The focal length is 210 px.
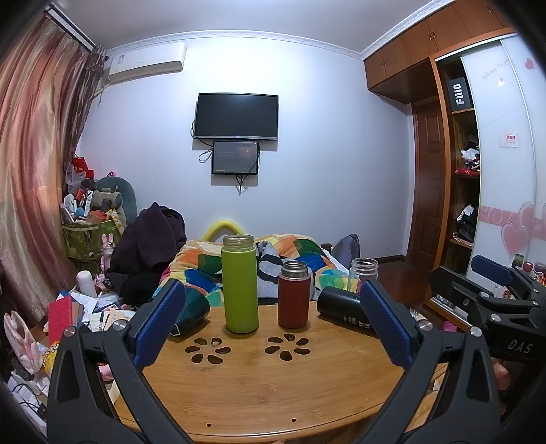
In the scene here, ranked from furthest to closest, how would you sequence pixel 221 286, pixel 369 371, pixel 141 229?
pixel 141 229 > pixel 221 286 > pixel 369 371

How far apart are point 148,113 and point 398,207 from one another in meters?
2.952

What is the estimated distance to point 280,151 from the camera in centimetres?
188.1

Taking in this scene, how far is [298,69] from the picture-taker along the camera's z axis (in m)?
1.755

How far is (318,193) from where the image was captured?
2.017 m

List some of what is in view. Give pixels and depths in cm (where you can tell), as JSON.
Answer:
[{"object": "clear glass jar", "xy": [364, 271]}, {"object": "tall green cup", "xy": [239, 284], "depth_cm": 34.6}, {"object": "colourful quilt", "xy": [297, 252], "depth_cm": 106.8}, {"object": "round wooden table", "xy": [259, 389], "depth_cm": 21.6}, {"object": "dark teal cup", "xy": [189, 313], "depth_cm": 33.6}, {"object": "shorter red cup", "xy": [294, 294], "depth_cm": 36.5}]

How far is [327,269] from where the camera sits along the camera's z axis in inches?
35.00

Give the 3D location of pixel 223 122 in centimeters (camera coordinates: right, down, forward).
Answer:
(-44.6, -87.0, 168.0)

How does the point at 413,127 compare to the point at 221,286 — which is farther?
the point at 413,127

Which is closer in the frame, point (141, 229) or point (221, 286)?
point (221, 286)

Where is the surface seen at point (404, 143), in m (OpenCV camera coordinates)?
(1.646, -0.966, 2.143)

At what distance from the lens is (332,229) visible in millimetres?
2112

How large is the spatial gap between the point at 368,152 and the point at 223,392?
236.1 centimetres

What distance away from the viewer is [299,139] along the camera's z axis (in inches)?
74.48

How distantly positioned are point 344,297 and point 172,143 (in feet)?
6.187

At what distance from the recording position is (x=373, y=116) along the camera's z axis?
2.001 metres

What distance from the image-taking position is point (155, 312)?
3.05 inches

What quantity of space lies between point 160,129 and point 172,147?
0.761 ft
